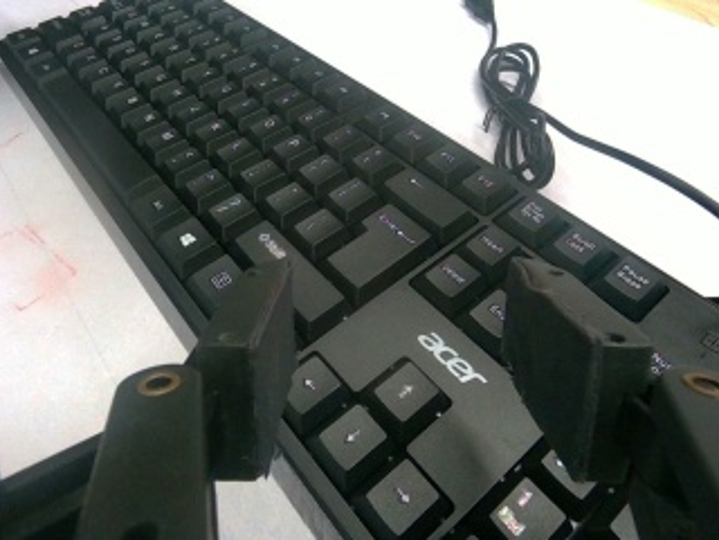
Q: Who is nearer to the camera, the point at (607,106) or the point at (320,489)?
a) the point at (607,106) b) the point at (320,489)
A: b
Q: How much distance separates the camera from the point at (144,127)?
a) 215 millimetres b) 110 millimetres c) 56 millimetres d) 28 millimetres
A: a
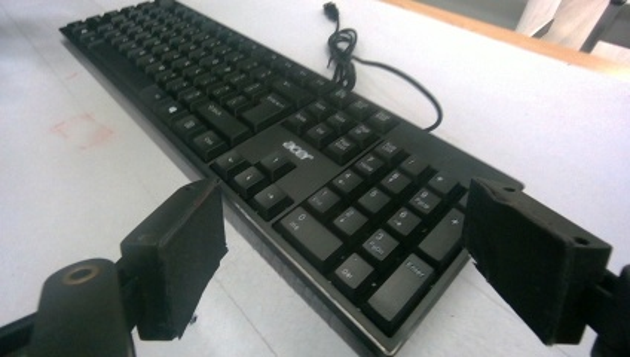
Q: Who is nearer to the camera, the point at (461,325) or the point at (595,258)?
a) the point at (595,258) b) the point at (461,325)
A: a
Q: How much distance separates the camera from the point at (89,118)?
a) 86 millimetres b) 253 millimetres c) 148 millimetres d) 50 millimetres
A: b
